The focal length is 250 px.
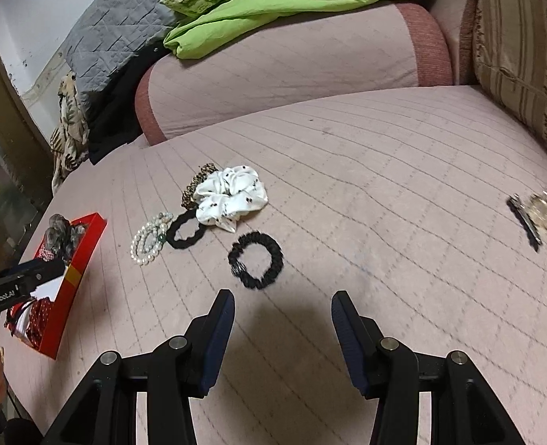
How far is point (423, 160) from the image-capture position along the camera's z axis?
238 mm

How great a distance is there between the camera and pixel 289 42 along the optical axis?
0.402 meters

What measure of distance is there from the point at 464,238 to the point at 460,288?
0.162ft

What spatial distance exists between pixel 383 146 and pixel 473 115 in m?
0.205

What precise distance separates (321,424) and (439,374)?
102 mm

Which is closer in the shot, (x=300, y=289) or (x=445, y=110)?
(x=300, y=289)

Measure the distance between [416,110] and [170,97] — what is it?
0.533 m

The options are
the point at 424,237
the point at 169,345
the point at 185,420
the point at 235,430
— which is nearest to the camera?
the point at 185,420

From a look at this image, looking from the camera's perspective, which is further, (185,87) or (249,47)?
(185,87)

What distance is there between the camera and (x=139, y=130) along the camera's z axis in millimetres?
650

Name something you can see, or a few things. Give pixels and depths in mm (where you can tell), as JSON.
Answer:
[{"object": "dark shiny scrunchie", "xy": [255, 260], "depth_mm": 228}, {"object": "striped cushion", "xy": [542, 60]}, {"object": "gold hair clip", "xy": [535, 216]}]

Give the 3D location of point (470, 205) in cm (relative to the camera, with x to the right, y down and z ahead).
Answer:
(19.1, -1.9, 18.2)

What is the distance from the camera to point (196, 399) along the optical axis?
15.1 centimetres

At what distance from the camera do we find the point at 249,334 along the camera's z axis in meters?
0.181

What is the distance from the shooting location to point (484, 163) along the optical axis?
206 mm

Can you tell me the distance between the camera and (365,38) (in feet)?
1.188

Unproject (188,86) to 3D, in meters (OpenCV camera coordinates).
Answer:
(-0.201, -0.318, 0.487)

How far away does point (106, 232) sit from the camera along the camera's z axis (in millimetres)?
357
